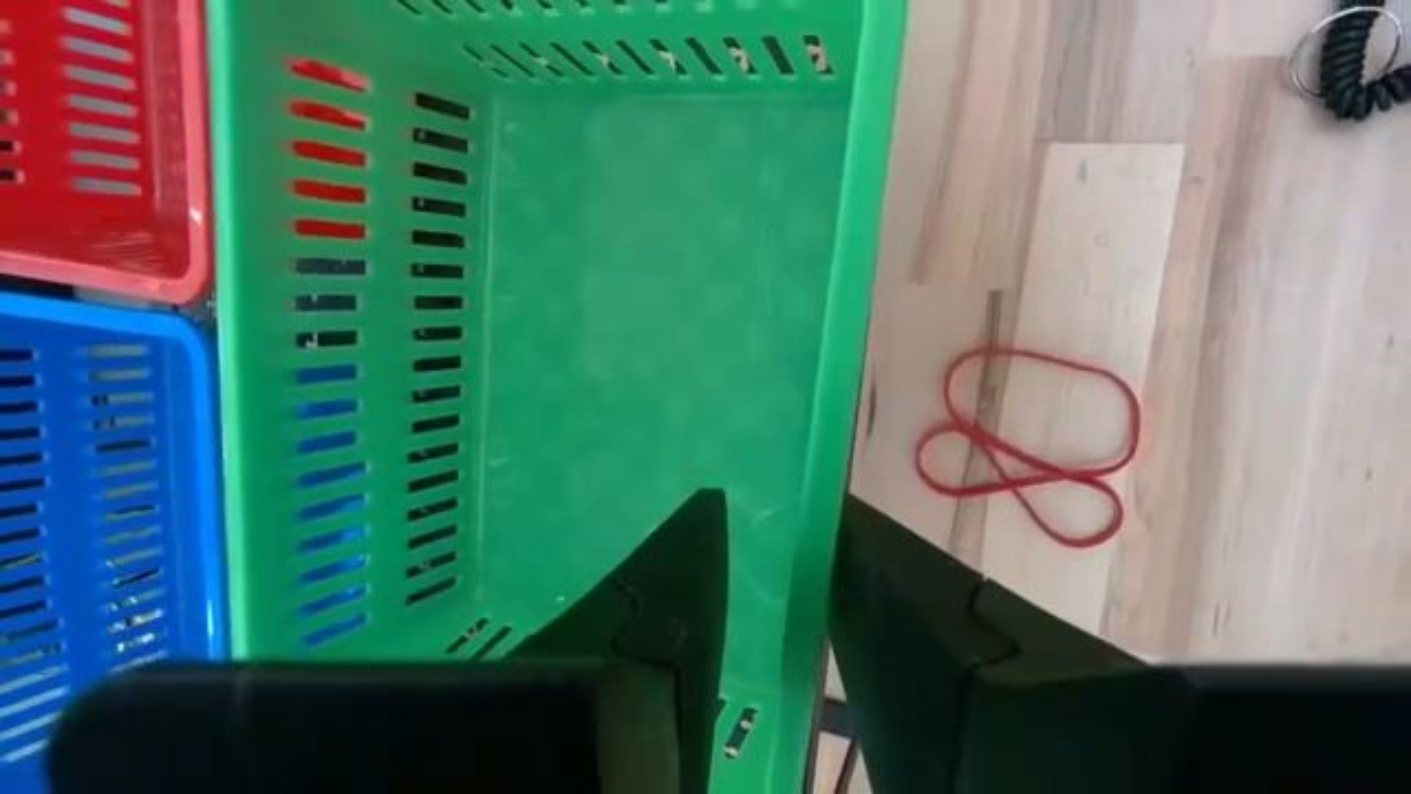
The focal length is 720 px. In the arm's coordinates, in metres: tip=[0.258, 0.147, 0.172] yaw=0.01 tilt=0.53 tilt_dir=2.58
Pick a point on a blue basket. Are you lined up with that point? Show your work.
Blue basket: at (111, 506)
Spot straight below the gripper: (948, 423)
Gap right in the image ≈ -0.218 m
Gap up in the image ≈ -0.019 m
Image right, in the arm's axes = (cos(yaw), sin(yaw)) = (cos(0.01), sin(0.01)) = (1.000, 0.010)
Image up, in the arm's axes = (-sin(yaw), cos(yaw)) = (-0.010, 1.000)
Move = gap right × image right + gap up × image up = -0.218 × (1.000, 0.010) + (-0.019) × (-0.010, 1.000) = (-0.218, -0.021) m
Target = tip + move = (0.258, 0.147) + (-0.218, -0.021) = (0.040, 0.126) m
Distance to move = √((-0.218)² + (-0.021)²) = 0.219 m
Lined up (within 0.02 m)? 0.219 ≥ 0.02, so no
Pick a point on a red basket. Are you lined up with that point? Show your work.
Red basket: at (104, 199)
Spot straight below the gripper: (948, 423)
Gap right in the image ≈ -0.201 m
Gap up in the image ≈ 0.070 m
Image right, in the arm's axes = (cos(yaw), sin(yaw)) = (cos(0.01), sin(0.01)) = (1.000, 0.010)
Image up, in the arm's axes = (-sin(yaw), cos(yaw)) = (-0.010, 1.000)
Move = gap right × image right + gap up × image up = -0.201 × (1.000, 0.010) + 0.070 × (-0.010, 1.000) = (-0.202, 0.068) m
Target = tip + move = (0.258, 0.147) + (-0.202, 0.068) = (0.056, 0.215) m
Distance to move = √((-0.202)² + 0.068²) = 0.213 m
Lined up (within 0.02 m)? 0.213 ≥ 0.02, so no
